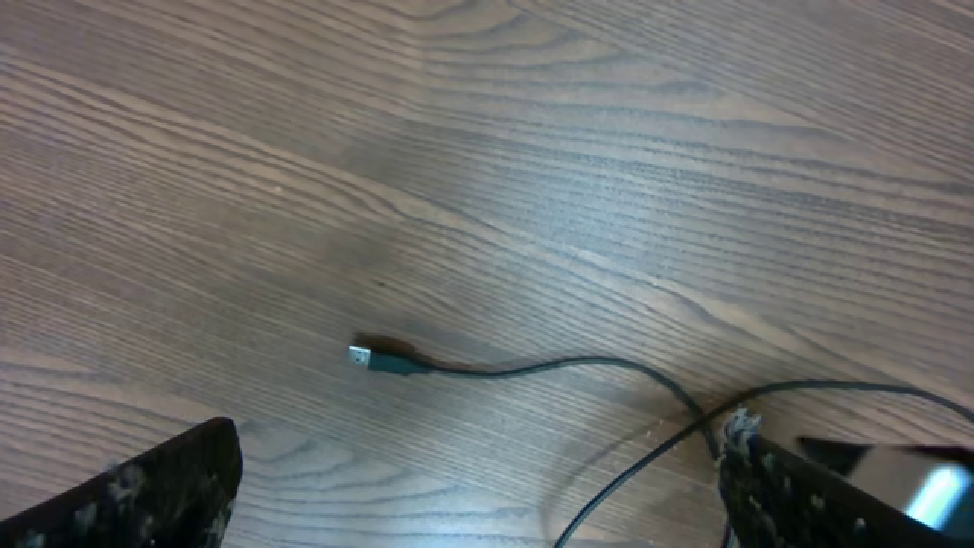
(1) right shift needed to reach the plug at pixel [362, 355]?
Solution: No
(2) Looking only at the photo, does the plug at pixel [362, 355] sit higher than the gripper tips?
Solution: Yes.
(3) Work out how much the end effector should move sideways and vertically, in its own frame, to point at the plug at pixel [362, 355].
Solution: To line the gripper up with the plug at pixel [362, 355] in its own frame, it should move 0.074 m left and 0.099 m down.
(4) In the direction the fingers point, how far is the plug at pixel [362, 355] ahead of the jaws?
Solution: Measured along the approach axis, the fingertips are short of the plug at pixel [362, 355] by 0.170 m.
